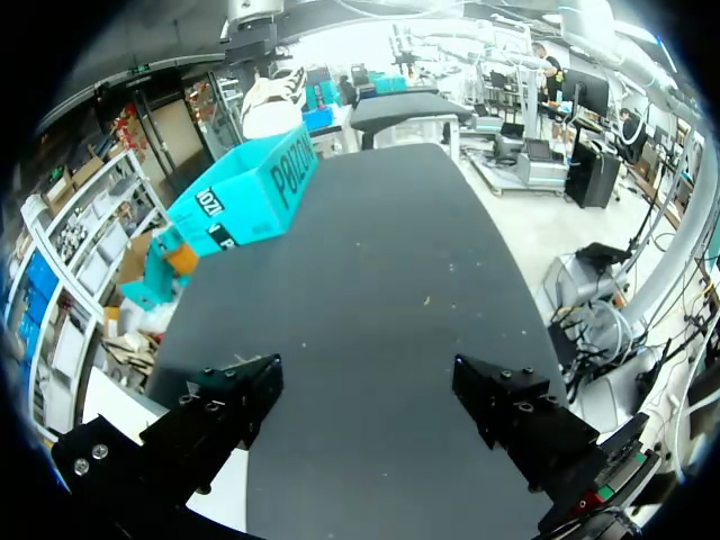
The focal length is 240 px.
Operator: Estimate the distance from the camera to pixel 430,354.
Robot: ~26.0 cm
Operator: Estimate the distance from the camera to pixel 466,396.
Robot: ~8.6 cm
Operator: Estimate the distance from the camera to pixel 260,379.
Robot: ~8.1 cm
Operator: Estimate the distance from the camera to pixel 352,332.
Robot: ~30.0 cm
Operator: Estimate the distance from the camera to pixel 312,345.
Robot: ~29.7 cm
Operator: Estimate the distance from the camera to pixel 250,116.
Robot: ~27.3 cm
Operator: I need to know if pixel 176,372 is closer than 10 cm to the camera. Reply YES or NO.
Robot: NO
